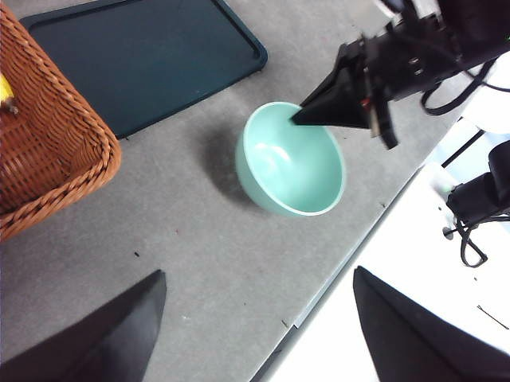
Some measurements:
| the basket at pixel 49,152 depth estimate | 32.8 centimeters |
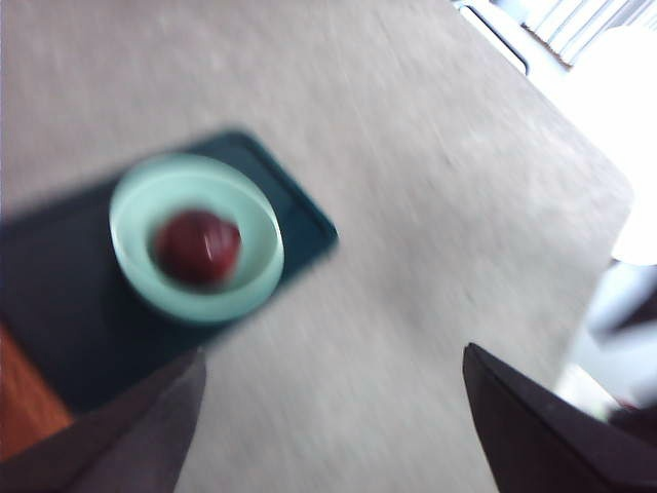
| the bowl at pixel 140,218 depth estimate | 35.5 centimeters |
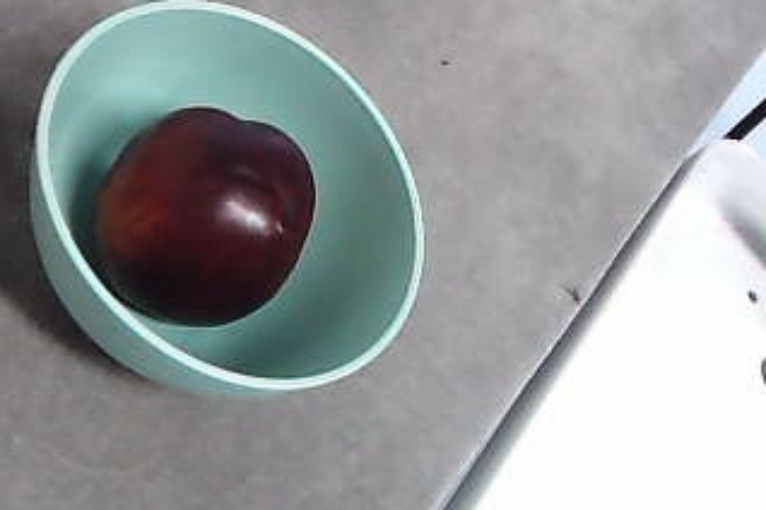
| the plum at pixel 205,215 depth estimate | 29.7 centimeters |
